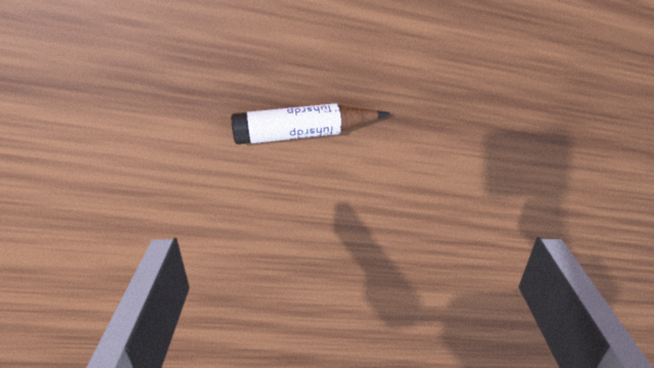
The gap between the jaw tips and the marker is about thirteen centimetres.
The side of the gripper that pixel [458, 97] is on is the right.
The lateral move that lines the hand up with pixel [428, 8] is five centimetres to the right.
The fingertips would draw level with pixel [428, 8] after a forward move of seventeen centimetres.
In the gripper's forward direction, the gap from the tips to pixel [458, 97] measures sixteen centimetres.
